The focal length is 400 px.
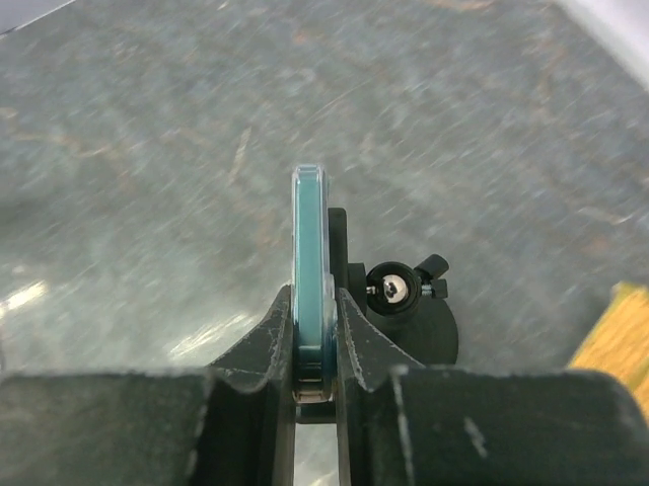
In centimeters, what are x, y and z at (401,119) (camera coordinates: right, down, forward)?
(8.2, -13.0, 41.5)

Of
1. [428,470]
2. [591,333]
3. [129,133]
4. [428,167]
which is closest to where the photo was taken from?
[428,470]

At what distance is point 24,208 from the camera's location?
458 millimetres

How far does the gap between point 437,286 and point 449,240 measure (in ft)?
0.502

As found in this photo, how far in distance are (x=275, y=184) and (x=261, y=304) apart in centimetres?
12.5

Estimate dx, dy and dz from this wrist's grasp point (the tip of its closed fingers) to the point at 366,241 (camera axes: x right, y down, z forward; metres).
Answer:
(0.044, -0.023, 0.229)

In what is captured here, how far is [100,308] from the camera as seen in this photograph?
15.77 inches

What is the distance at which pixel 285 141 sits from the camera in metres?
0.429

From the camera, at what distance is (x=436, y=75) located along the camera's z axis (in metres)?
0.425

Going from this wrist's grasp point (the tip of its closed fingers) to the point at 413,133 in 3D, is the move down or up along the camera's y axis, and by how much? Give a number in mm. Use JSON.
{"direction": "up", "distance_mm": 135}

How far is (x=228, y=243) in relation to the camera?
0.401 m

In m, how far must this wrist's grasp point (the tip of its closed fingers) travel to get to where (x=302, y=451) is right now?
0.235

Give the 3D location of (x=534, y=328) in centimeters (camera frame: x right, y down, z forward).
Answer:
(17.8, 7.1, 33.0)

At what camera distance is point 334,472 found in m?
0.319

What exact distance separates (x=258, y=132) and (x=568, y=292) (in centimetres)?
34.2

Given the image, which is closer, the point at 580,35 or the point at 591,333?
the point at 591,333

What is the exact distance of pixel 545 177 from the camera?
14.54 inches

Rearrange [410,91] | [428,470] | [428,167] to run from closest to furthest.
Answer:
1. [428,470]
2. [428,167]
3. [410,91]

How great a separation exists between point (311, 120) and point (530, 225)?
0.244 meters

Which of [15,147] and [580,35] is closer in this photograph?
[580,35]

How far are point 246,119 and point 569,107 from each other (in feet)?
1.099

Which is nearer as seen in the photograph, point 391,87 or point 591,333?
point 591,333

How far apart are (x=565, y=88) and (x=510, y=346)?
0.876 feet

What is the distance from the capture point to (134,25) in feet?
1.736

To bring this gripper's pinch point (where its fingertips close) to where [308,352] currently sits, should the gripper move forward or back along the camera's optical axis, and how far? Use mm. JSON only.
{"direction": "back", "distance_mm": 44}

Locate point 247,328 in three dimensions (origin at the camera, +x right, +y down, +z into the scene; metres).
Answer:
(-0.070, 0.079, 0.369)

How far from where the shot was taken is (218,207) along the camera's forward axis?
417mm
